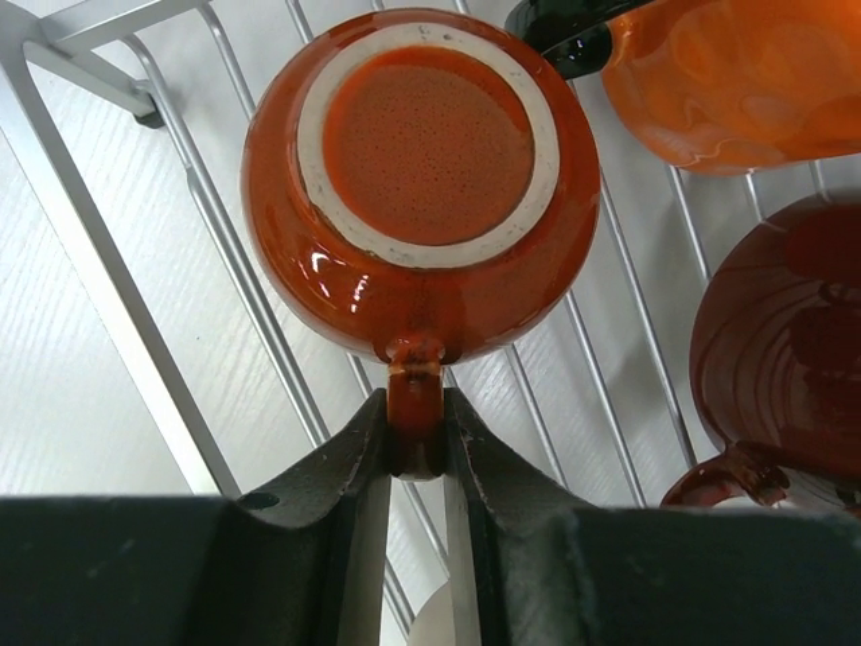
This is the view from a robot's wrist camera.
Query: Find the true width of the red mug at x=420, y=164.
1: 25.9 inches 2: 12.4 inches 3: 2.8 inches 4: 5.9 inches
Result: 3: 2.8 inches
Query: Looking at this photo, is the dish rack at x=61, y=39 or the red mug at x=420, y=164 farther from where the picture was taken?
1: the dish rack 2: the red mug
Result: 1: the dish rack
